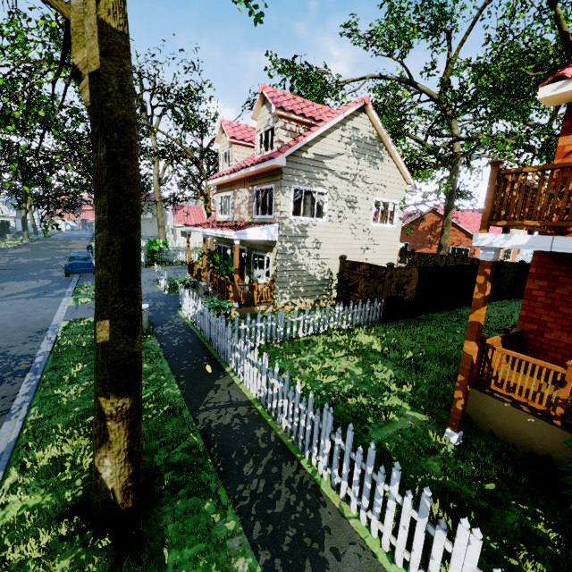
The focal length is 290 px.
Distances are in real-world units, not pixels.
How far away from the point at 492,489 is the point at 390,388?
276 cm

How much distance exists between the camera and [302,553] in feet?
11.2

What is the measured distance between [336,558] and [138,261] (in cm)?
423

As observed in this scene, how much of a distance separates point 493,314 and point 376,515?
13.9m

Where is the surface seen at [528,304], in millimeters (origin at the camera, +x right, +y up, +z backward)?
(5515, -416, -6500)

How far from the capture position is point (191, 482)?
424 cm

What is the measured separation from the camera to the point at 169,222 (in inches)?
2066

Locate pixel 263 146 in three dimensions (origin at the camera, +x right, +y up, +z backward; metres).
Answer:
(-1.02, 6.26, -12.80)

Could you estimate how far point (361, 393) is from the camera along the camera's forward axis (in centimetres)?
659

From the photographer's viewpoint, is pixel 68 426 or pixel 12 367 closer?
pixel 68 426

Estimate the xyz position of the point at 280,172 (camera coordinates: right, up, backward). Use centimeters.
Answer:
(-24, 464, -1165)

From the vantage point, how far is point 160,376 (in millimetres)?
7137

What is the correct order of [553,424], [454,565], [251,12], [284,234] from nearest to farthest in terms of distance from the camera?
[454,565] → [553,424] → [251,12] → [284,234]

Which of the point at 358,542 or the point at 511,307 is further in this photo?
the point at 511,307

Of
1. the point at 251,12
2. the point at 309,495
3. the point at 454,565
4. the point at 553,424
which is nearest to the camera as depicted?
the point at 454,565

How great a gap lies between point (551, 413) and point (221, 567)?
549 cm

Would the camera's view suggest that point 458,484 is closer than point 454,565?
No

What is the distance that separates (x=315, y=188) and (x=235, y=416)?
9941 millimetres

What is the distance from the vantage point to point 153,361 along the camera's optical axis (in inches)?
306

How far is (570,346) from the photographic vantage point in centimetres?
595

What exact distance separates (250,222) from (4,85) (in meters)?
25.1

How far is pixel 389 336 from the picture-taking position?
10391mm

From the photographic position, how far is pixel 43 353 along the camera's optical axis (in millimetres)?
8250
